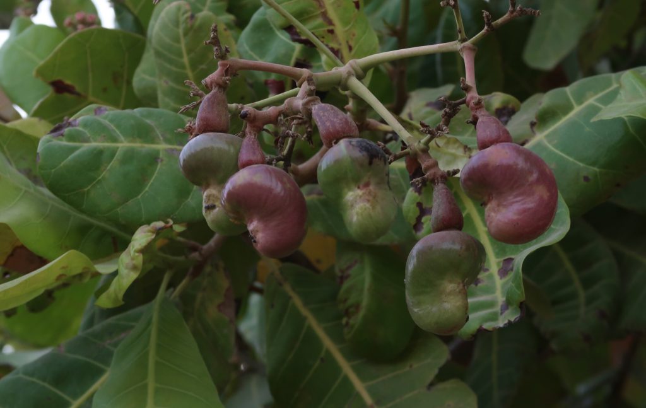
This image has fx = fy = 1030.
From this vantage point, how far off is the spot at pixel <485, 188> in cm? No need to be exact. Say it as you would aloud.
Thirty-three centimetres.
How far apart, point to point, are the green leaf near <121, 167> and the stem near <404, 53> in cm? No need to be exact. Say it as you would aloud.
Thirteen centimetres.
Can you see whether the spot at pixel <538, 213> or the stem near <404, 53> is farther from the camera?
The stem near <404, 53>.
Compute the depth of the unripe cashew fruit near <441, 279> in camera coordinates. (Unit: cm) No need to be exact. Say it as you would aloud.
Thirty-four centimetres.
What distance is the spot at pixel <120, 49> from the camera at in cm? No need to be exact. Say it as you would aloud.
Fifty-four centimetres.
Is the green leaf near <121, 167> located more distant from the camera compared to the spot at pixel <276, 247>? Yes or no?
Yes.
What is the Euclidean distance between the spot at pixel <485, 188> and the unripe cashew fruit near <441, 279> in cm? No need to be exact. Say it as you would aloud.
Three centimetres.
